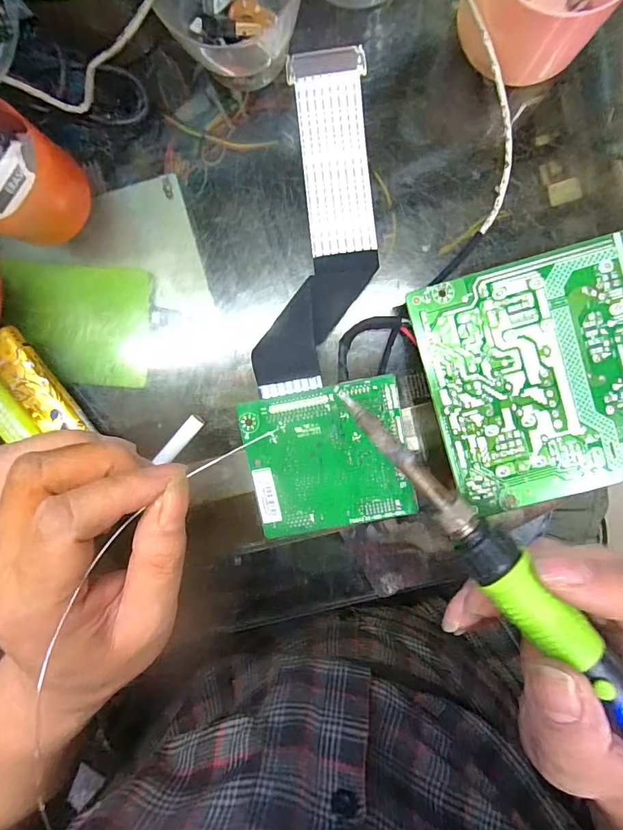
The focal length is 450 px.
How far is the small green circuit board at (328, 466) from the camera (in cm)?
22.3
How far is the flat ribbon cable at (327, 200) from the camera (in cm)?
21.8
